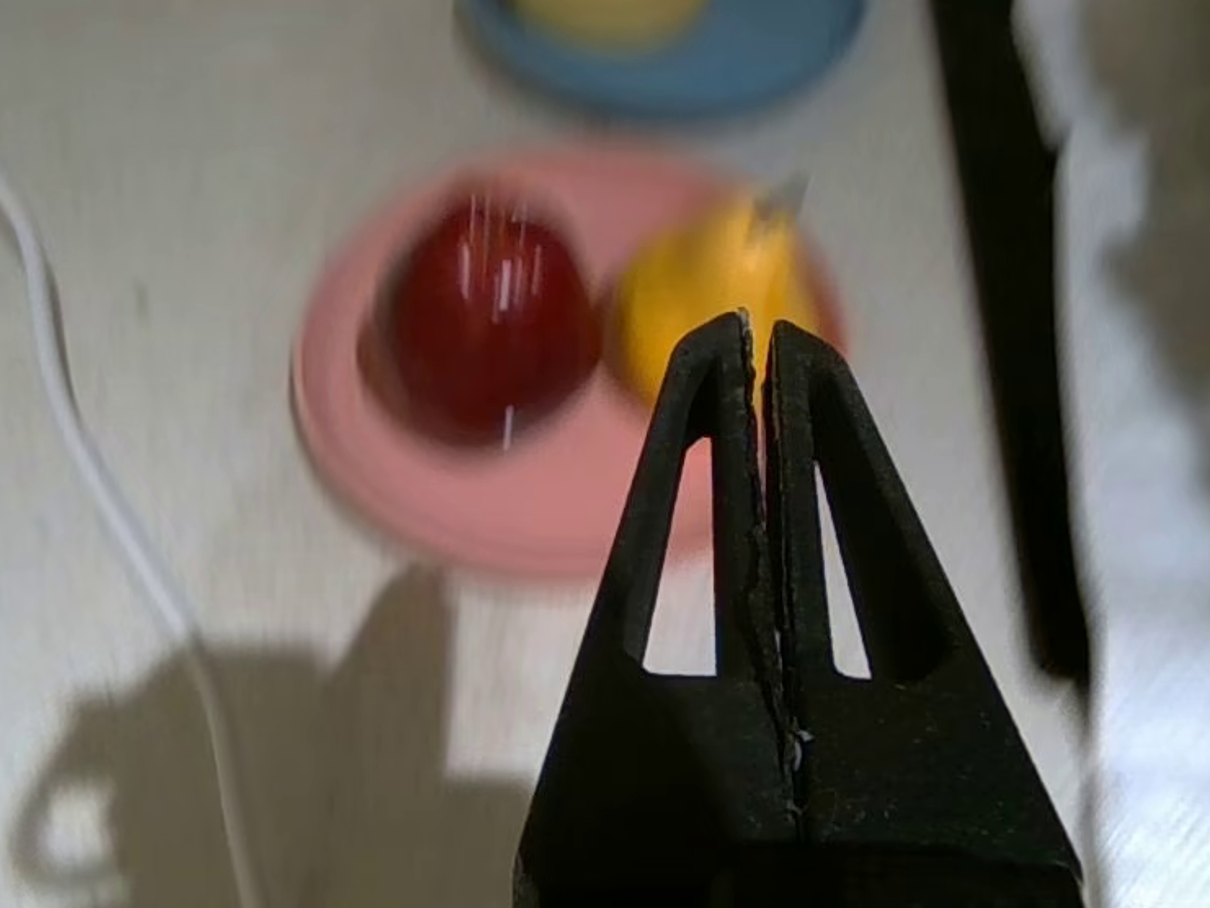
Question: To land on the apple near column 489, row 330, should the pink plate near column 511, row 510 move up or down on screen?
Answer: up

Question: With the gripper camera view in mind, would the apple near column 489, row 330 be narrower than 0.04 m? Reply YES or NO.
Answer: NO

